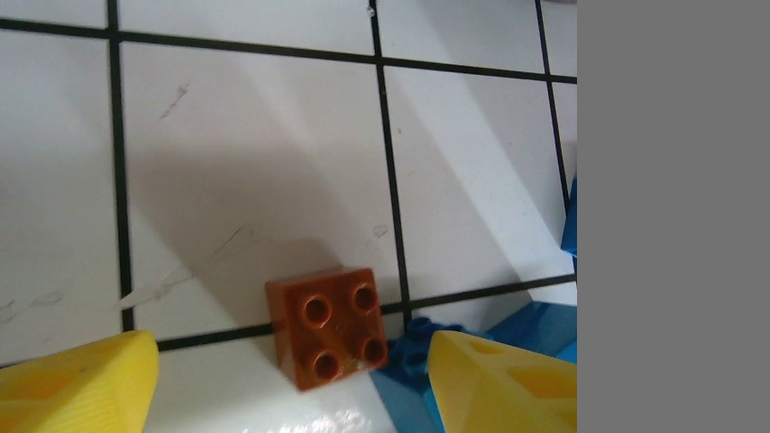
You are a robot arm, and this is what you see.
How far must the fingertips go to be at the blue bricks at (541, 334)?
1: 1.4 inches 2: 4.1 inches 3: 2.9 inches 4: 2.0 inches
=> 2: 4.1 inches
